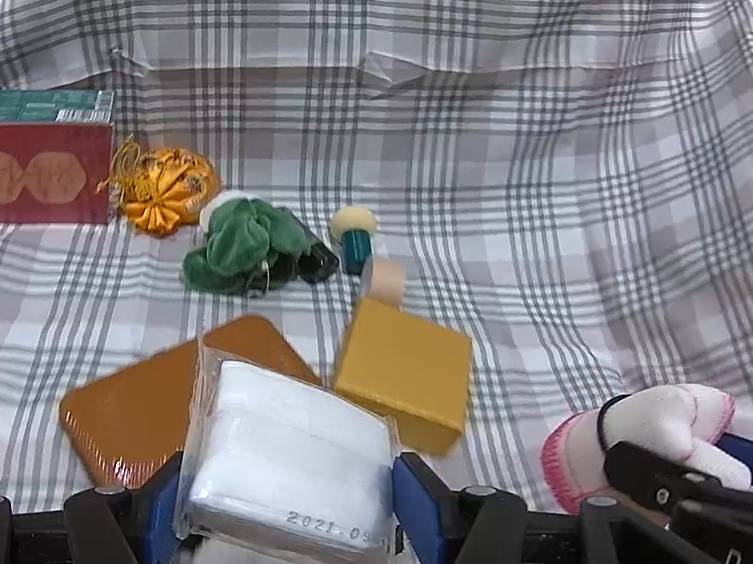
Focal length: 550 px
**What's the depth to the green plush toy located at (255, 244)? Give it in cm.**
37.7

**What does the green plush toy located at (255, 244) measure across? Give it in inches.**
3.0

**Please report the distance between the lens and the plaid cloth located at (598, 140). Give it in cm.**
45.0

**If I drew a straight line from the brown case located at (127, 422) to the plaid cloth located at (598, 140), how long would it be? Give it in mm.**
472

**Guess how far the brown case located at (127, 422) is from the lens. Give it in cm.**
29.8

